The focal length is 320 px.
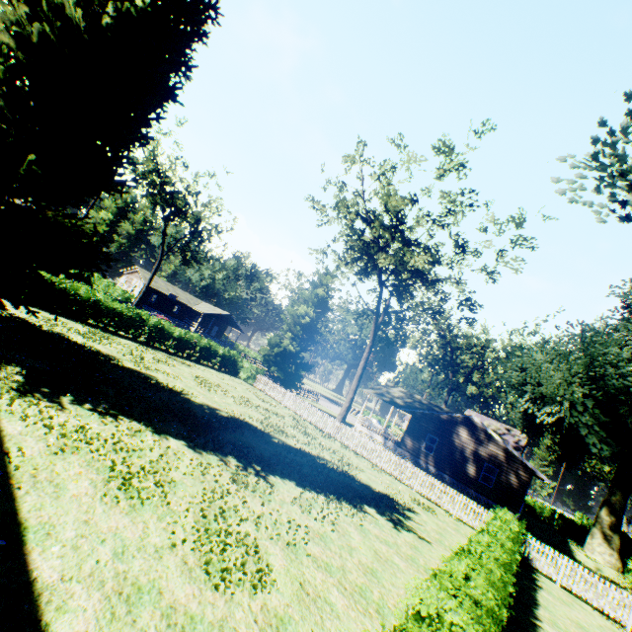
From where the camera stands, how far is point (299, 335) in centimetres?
3725

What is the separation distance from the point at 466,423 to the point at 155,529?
92.8 ft

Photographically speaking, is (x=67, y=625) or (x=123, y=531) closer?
(x=67, y=625)

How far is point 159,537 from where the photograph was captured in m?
5.84

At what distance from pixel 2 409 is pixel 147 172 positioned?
39305 millimetres

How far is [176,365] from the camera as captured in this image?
2233cm

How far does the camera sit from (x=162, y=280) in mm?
61906

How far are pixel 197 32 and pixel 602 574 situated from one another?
4382 cm

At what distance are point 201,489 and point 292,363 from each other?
30.0m

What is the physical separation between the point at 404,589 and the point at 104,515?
7.51m

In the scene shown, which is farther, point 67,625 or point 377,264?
point 377,264

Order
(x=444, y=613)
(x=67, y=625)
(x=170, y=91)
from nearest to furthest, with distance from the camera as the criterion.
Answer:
(x=67, y=625)
(x=444, y=613)
(x=170, y=91)

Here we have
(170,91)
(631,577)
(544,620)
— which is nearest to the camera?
(544,620)

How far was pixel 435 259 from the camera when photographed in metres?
24.4

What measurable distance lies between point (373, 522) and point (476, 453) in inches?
773

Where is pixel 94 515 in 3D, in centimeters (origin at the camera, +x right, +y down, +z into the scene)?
(-392, 354, 559)

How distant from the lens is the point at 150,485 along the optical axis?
7172 mm

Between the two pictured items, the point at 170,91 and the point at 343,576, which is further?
the point at 170,91

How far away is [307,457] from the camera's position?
1585 centimetres

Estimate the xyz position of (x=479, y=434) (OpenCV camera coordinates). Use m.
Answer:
(14.20, 10.25, 27.45)

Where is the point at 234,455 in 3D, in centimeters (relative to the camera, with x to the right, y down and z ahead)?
(-295, 506, 1145)

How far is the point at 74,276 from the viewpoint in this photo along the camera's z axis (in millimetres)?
13656

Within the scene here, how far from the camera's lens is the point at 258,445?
13.9 meters
